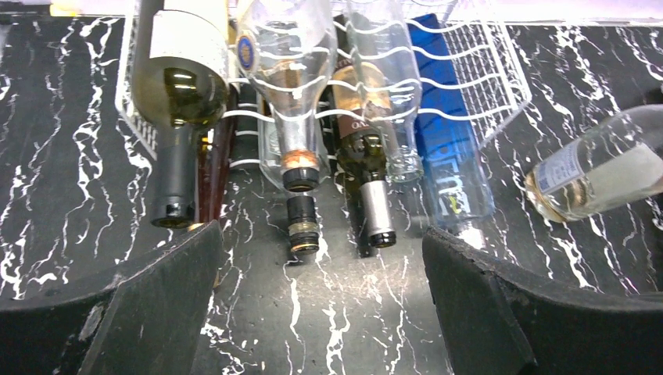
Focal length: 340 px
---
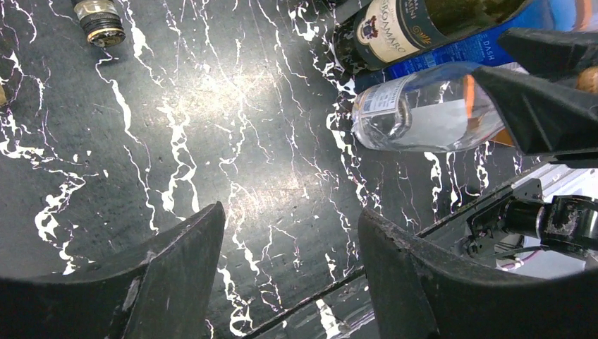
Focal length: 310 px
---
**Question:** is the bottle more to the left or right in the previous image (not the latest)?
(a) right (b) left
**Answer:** (a)

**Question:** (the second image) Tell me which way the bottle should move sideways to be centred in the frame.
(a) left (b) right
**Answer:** (a)

